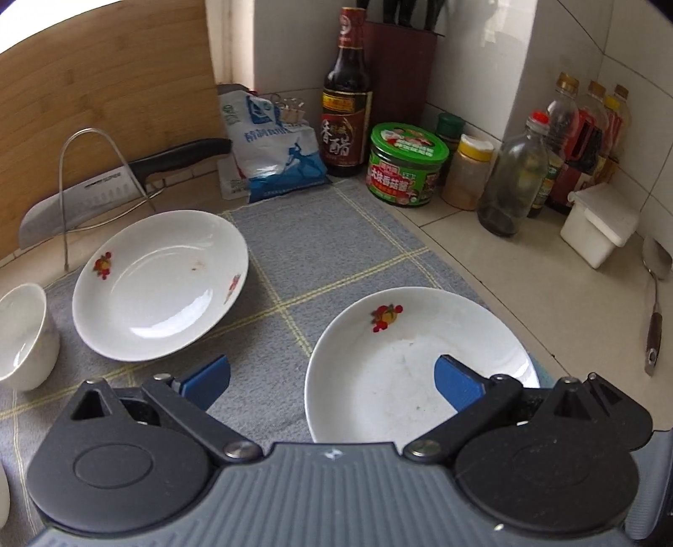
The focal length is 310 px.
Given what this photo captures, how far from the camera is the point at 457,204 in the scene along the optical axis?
404 mm

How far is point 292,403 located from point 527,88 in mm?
453

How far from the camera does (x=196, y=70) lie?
0.285m

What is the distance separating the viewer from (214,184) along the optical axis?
1.338 ft

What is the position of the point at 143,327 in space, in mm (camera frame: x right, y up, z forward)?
(-170, -40, 241)

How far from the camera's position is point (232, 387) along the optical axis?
8.66 inches

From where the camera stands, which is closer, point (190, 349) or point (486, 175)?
point (190, 349)

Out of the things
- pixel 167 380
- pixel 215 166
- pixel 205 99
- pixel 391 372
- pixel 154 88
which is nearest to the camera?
pixel 167 380

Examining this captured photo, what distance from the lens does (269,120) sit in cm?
36.7

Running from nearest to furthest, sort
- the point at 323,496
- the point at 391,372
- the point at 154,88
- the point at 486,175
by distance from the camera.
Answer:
the point at 323,496 → the point at 391,372 → the point at 154,88 → the point at 486,175

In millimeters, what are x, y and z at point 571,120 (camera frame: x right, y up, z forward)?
(339, 232, 304)

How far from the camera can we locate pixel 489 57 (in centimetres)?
30.1

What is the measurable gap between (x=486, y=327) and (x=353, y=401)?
128 mm

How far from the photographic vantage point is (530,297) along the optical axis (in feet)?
1.004

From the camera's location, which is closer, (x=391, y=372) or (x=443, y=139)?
(x=391, y=372)

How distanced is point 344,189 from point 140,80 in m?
0.301

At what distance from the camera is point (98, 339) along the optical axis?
203 mm

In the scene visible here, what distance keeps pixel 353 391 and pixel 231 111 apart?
0.354 m

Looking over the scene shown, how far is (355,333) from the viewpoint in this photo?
0.237 metres

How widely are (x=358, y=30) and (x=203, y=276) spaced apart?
339 mm

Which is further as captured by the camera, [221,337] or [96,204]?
[96,204]

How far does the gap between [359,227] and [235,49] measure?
353 millimetres

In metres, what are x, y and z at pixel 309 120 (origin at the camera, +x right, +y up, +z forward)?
(-0.037, 0.256, 0.447)
